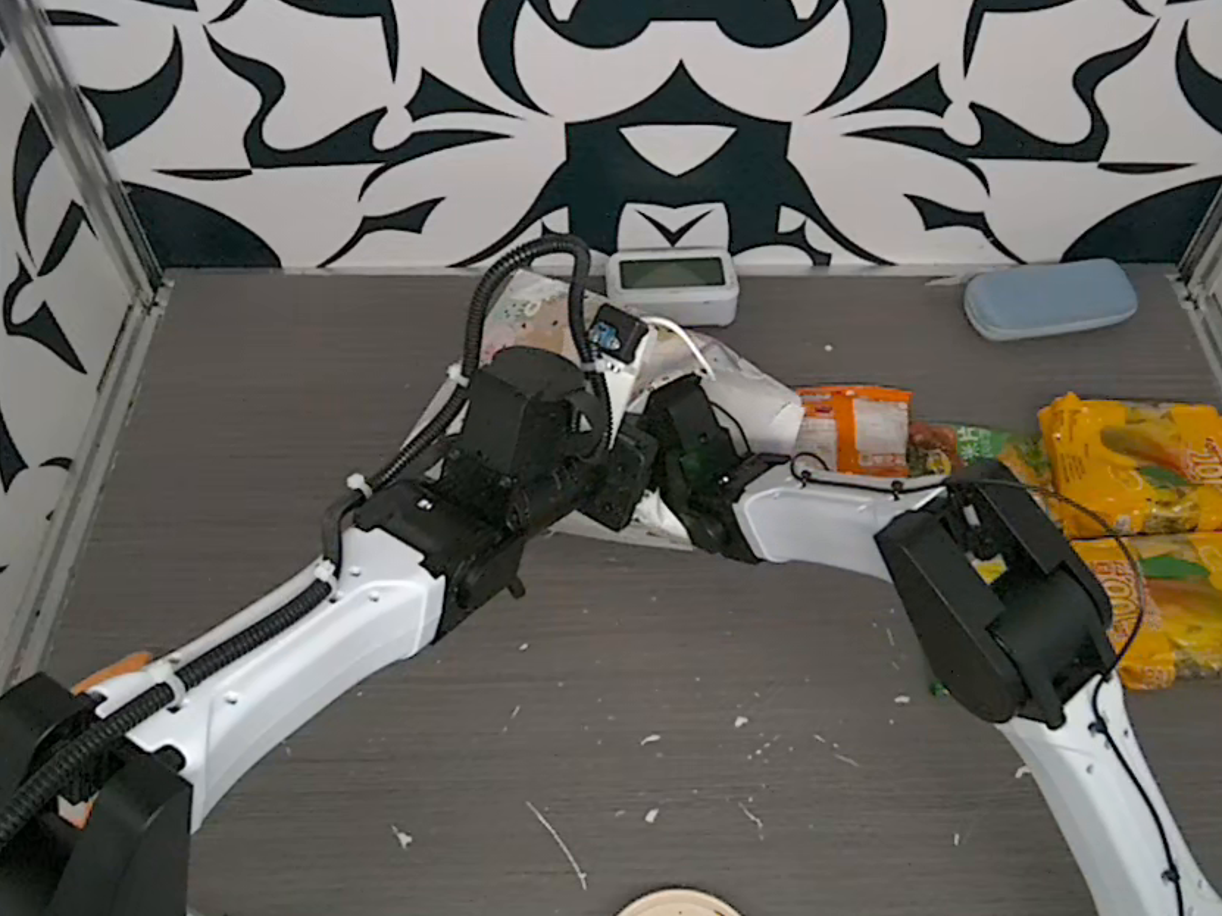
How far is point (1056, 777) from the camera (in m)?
0.640
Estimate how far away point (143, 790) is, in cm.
43.1
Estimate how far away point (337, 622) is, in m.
0.542
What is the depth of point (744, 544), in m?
0.815
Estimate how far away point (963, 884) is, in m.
0.841
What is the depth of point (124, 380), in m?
1.207
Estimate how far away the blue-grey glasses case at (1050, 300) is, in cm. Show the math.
Physical span ~ 18.6 cm
Endpoints: (963, 306), (1136, 293)
Apparent span = sqrt((1136 - 963)**2 + (306 - 293)**2) = 173 px
Focal length ~ 1110 px
Depth = focal length * physical span / apparent span = 1110 * 18.6 / 173 = 119.3 cm
